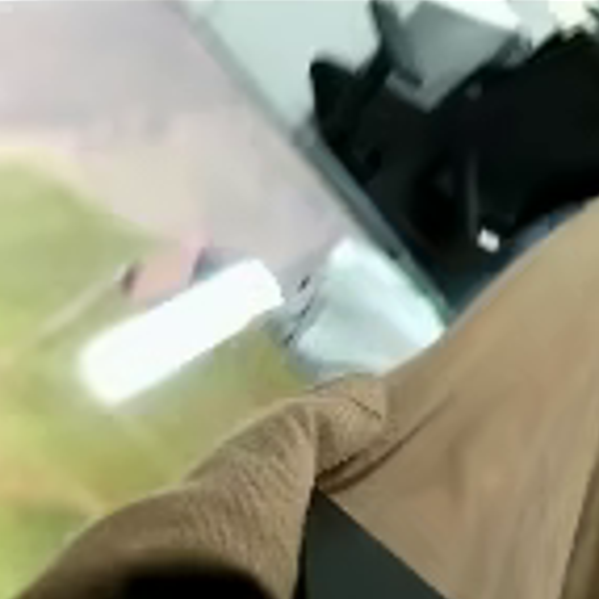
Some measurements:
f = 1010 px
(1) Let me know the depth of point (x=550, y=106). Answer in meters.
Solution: 1.849m from the camera.
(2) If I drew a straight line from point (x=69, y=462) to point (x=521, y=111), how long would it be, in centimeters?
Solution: roughly 133.8cm
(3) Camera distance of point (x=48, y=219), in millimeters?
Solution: That's 876mm.
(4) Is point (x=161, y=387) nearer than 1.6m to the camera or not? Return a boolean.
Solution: true
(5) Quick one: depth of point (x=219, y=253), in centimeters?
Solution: Roughly 101.3cm from the viewpoint.
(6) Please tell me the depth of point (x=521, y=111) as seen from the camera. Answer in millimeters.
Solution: About 1863mm.
